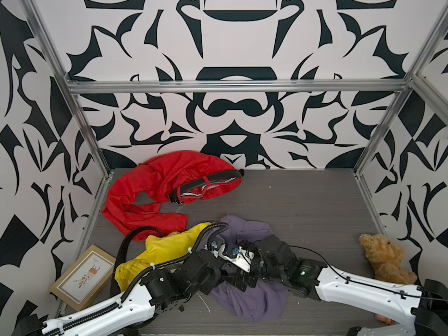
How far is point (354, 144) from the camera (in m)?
1.156
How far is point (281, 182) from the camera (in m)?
1.242
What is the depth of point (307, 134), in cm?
112.9
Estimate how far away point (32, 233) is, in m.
0.801
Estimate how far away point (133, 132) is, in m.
1.105
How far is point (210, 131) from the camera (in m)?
1.113
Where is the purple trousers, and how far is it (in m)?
(266, 299), 0.791 m
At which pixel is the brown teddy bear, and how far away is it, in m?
(385, 256), 0.877 m
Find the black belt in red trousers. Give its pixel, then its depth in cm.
(175, 196), 103.1 cm
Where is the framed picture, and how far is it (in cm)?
(82, 279), 89.5 cm
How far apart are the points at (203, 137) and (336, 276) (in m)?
0.782
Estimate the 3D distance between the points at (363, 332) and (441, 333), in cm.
27.2
